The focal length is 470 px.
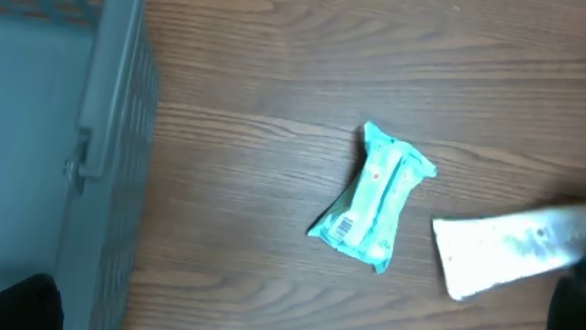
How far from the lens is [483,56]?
49.9cm

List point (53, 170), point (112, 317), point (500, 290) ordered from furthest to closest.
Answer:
point (500, 290) → point (53, 170) → point (112, 317)

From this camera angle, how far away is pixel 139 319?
0.45 metres

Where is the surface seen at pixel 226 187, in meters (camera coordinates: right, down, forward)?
(-0.066, 0.022, 0.465)

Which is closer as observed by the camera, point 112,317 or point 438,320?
point 112,317

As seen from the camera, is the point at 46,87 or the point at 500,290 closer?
the point at 46,87

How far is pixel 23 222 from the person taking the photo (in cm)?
44.1

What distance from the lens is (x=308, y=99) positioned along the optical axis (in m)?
0.48

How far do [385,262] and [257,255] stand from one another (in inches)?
4.89

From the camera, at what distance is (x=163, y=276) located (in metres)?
0.46

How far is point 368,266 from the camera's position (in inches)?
18.56

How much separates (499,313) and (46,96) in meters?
0.50

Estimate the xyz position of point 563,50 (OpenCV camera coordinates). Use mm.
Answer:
(304, -128, 508)

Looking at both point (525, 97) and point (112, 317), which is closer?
point (112, 317)

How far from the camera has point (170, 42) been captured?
1.542ft

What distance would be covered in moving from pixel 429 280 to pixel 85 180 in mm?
373

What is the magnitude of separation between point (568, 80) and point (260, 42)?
13.49 inches

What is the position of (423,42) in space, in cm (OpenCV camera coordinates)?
(14.1, -13.3, 49.4)

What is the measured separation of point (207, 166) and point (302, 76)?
133mm

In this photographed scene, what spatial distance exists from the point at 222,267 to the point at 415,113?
25.2cm

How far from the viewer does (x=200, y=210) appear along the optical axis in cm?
46.1

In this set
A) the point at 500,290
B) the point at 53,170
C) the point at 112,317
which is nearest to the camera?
the point at 112,317

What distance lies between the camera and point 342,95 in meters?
0.48
